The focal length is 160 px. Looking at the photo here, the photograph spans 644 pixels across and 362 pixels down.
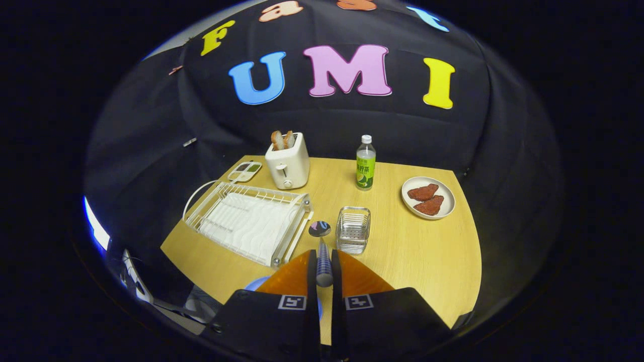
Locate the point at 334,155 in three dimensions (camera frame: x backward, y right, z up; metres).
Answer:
(-0.806, 0.038, 0.183)

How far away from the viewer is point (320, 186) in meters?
0.608

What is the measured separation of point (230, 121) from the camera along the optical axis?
75.3cm

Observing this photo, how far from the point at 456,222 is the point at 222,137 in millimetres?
1254

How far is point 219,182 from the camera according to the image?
0.686 m

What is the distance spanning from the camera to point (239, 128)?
0.783m

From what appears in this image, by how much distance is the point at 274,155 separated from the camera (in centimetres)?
51.4

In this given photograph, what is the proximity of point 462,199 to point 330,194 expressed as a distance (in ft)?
1.648

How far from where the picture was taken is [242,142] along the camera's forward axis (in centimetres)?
85.7

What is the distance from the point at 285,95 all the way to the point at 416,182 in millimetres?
687

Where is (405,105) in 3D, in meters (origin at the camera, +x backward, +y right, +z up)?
(-0.546, 0.325, 0.391)

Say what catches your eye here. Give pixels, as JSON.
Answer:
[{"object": "spoon", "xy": [322, 251]}]

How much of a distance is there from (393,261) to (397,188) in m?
0.306

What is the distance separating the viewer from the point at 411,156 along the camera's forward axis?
0.710 m

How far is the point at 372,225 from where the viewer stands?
0.442 m

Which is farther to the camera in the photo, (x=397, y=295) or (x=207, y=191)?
(x=207, y=191)

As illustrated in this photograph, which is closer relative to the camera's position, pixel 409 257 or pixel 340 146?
pixel 409 257

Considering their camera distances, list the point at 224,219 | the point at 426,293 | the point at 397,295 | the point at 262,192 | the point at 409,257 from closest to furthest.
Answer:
the point at 397,295 < the point at 426,293 < the point at 409,257 < the point at 224,219 < the point at 262,192
